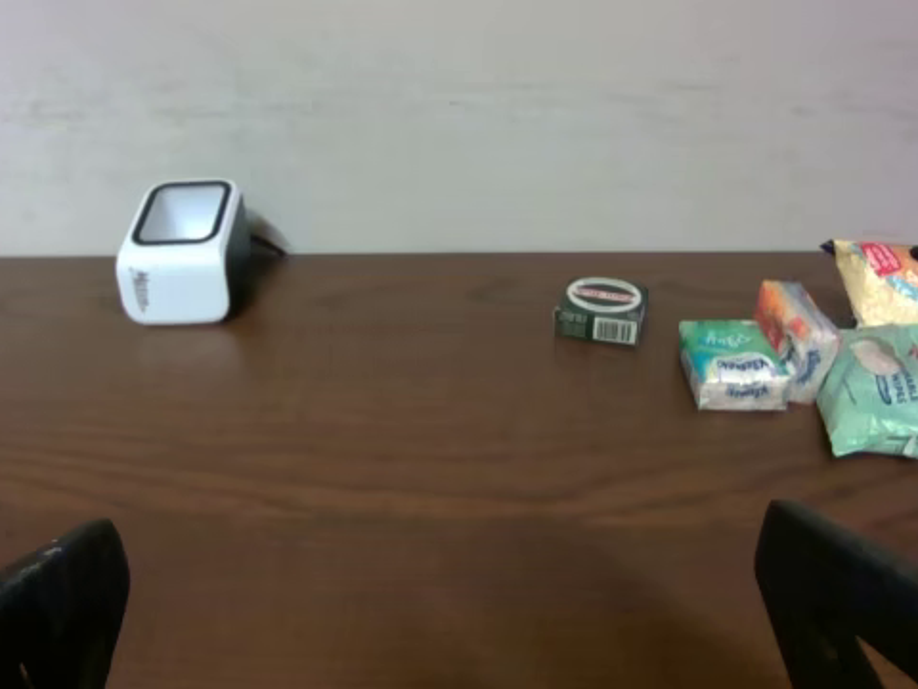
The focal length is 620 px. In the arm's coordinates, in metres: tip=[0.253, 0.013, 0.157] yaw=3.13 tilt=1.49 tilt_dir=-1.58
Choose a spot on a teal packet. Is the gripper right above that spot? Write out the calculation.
Teal packet: at (896, 410)
Going straight down, the gripper lands: below the picture
Offset right in the picture: about 0.253 m
Offset up in the picture: about 0.217 m
Picture right, in the arm's axes = (cos(yaw), sin(yaw)) = (cos(3.13), sin(3.13)) = (-1.000, 0.012)
Picture up, in the arm's axes = (-sin(yaw), cos(yaw)) = (-0.012, -1.000)
Move = offset right * picture right + offset up * picture up = 0.253 * (-1.000, 0.012) + 0.217 * (-0.012, -1.000) = (-0.256, -0.214) m
Target = tip + move = (0.253, 0.013) + (-0.256, -0.214) = (-0.003, -0.201) m
Length of the move = sqrt((-0.256)^2 + (-0.214)^2) = 0.334 m
Lined up (within 0.02 m)? 0.334 >= 0.02, so no
